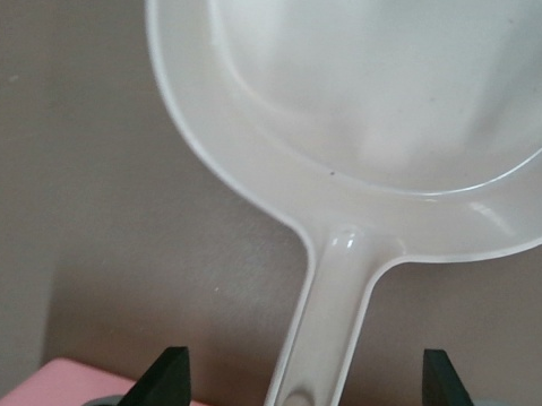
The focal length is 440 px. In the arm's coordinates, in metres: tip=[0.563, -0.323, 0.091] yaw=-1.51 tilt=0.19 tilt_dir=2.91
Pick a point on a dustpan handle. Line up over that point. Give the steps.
Dustpan handle: pixel (327, 310)
Spot straight below the gripper: (313, 333)
Gap right in the image ≈ 0.007 m
Gap up in the image ≈ 0.010 m
Image right, in the arm's axes = (cos(yaw), sin(yaw)) = (cos(-1.51), sin(-1.51)) = (0.061, -0.998)
Image up, in the arm's axes = (-sin(yaw), cos(yaw)) = (0.998, 0.061)
Move = gap right * image right + gap up * image up = 0.007 * (0.061, -0.998) + 0.010 * (0.998, 0.061) = (0.010, -0.006) m
Target = tip + move = (0.563, -0.323) + (0.010, -0.006) = (0.573, -0.329) m
Distance to move = sqrt(0.010^2 + (-0.006)^2) = 0.012 m
Lined up already (within 0.02 m)? 0.012 < 0.02, so yes
